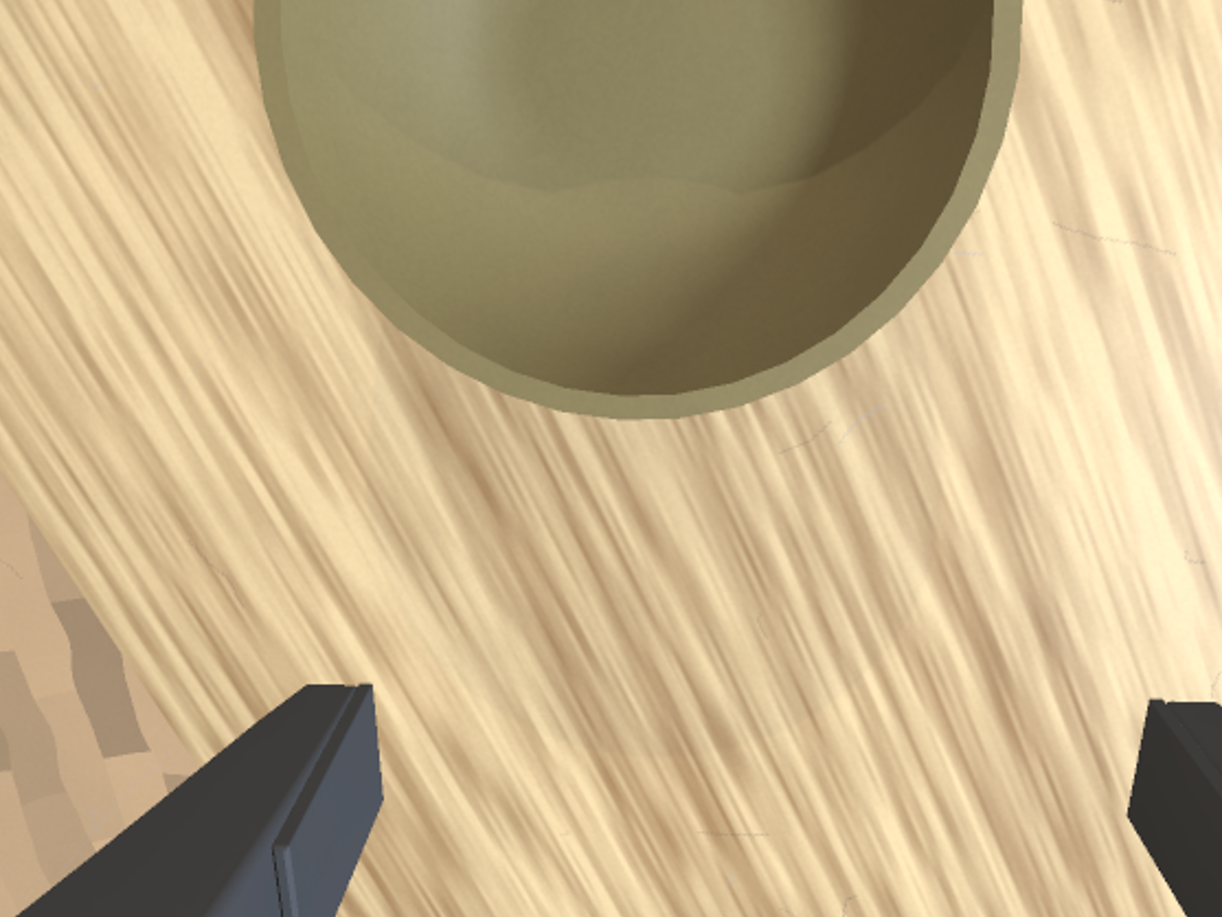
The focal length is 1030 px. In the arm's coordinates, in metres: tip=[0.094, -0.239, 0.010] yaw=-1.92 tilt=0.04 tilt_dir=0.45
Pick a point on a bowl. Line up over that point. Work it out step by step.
Bowl: pixel (639, 130)
Where the gripper would land: (746, 612)
Gap right in the picture ≈ -0.018 m
Gap up in the picture ≈ 0.072 m
Picture right, in the arm's axes = (cos(yaw), sin(yaw)) = (cos(-1.92), sin(-1.92)) = (-0.342, -0.940)
Picture up, in the arm's axes = (-sin(yaw), cos(yaw)) = (0.940, -0.342)
Move = gap right × picture right + gap up × picture up = -0.018 × (-0.342, -0.940) + 0.072 × (0.940, -0.342) = (0.074, -0.008) m
New position = tip + move = (0.094, -0.239) + (0.074, -0.008) = (0.168, -0.247) m
Length of the move = √(0.074² + (-0.008)²) = 0.074 m
Lined up to begin with (within 0.02 m)? 0.074 ≥ 0.02, so no
